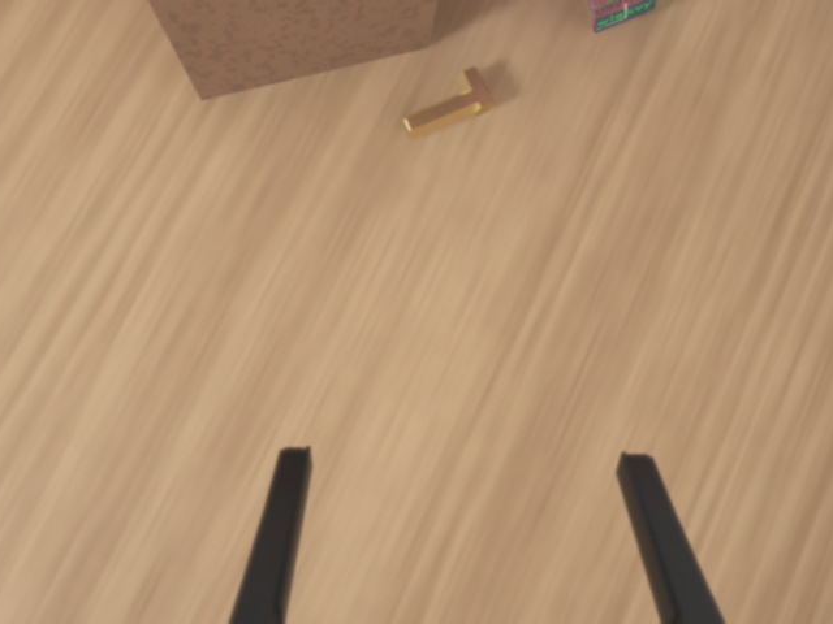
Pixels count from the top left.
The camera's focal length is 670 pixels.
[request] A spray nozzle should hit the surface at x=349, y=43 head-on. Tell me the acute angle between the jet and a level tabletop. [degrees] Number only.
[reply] 0
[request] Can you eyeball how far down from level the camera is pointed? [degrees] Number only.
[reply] 82
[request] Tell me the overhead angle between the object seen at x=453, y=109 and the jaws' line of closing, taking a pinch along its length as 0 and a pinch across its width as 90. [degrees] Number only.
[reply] 26
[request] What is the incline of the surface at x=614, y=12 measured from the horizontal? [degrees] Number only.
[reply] 90
